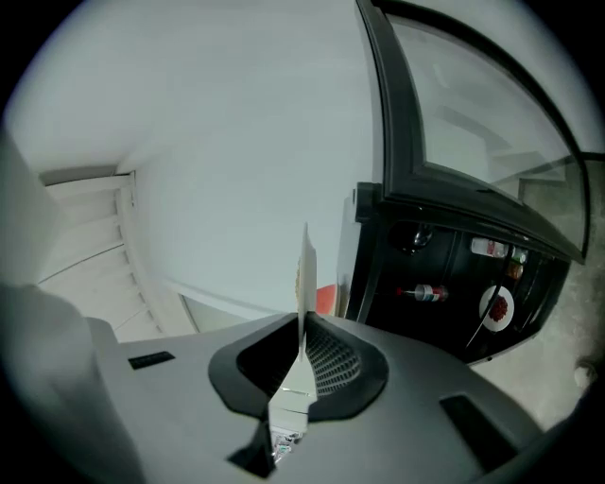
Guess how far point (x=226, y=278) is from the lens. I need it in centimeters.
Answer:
72.3 cm
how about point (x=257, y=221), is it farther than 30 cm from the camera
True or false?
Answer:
true
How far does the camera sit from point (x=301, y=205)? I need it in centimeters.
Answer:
51.9 cm
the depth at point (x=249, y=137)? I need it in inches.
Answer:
18.4 in
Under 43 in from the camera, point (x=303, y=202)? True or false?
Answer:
true
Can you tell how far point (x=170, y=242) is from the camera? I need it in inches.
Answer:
29.8 in
